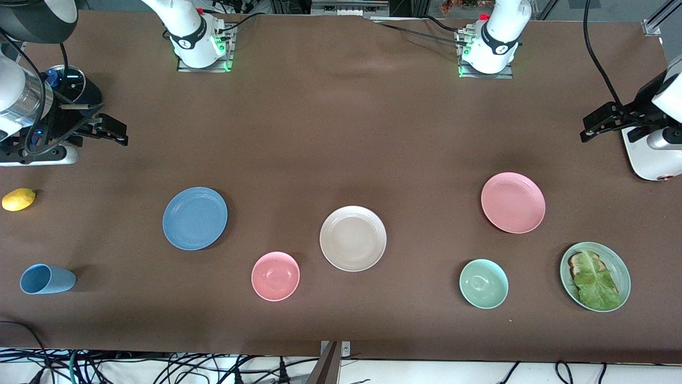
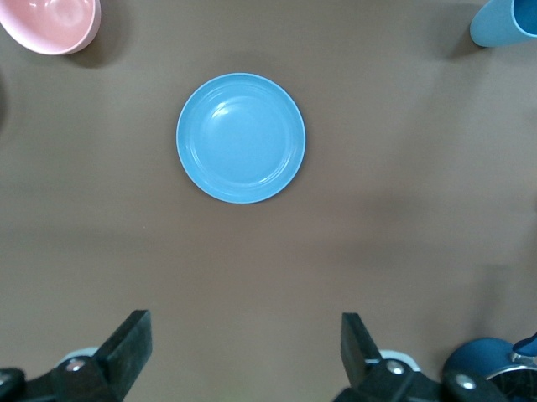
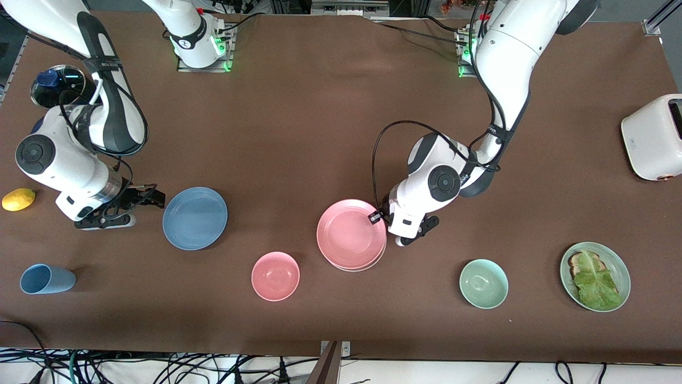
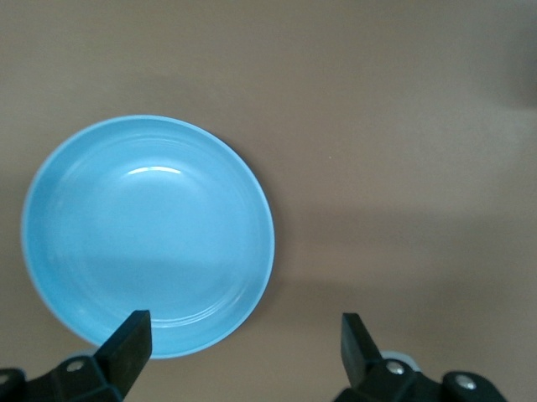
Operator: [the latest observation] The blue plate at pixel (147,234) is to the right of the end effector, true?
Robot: No
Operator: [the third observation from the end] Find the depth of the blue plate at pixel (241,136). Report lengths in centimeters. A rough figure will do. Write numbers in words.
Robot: Fifty-two centimetres
